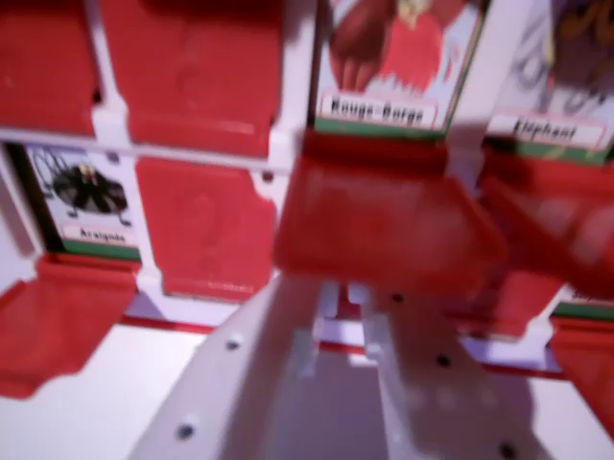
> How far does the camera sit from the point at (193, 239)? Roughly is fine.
Measured from the camera, the point at (193, 239) is 74 millimetres away.
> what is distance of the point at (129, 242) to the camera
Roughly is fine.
The image puts the point at (129, 242) at a depth of 87 millimetres.
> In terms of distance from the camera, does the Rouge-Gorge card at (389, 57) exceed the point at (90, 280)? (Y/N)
N
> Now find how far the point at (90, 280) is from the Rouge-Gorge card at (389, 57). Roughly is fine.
The segment joining the Rouge-Gorge card at (389, 57) and the point at (90, 280) has a length of 84 millimetres.
